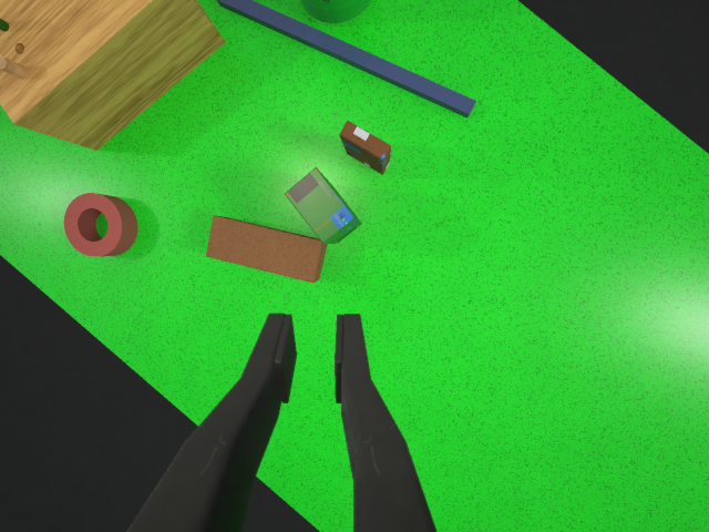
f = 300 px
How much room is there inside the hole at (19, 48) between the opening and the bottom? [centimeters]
0.5
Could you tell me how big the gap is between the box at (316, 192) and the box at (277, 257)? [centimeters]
0.6
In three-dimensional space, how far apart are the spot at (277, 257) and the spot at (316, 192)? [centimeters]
8.2
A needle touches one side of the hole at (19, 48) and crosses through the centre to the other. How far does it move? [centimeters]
0.8
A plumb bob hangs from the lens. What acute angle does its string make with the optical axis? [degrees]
7
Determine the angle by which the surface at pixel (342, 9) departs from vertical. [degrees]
0
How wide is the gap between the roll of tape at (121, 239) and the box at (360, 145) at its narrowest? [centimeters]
22.4
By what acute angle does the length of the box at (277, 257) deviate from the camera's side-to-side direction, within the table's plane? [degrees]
13
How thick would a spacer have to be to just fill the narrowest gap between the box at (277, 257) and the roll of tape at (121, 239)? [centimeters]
9.1
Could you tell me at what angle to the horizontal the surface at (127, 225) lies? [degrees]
90
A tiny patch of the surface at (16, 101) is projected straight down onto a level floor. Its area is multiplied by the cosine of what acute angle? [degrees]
0
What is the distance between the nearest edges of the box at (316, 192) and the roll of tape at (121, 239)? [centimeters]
17.8
